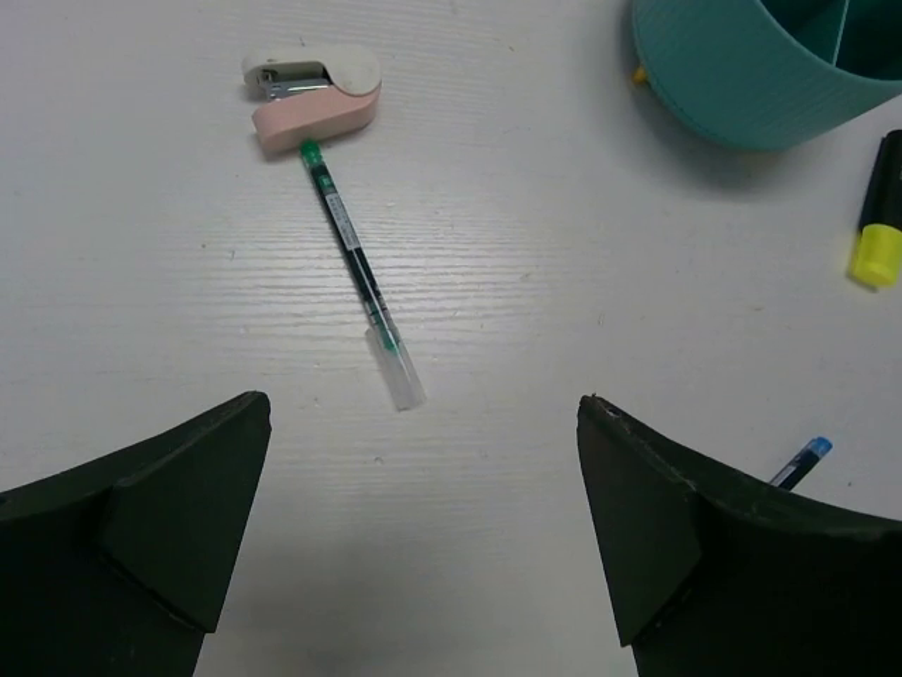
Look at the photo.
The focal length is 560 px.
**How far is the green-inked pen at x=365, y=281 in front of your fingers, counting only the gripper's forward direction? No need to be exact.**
12 cm.

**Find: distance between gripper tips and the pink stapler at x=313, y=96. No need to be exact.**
19 cm.

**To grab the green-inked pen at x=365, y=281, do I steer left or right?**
Left.

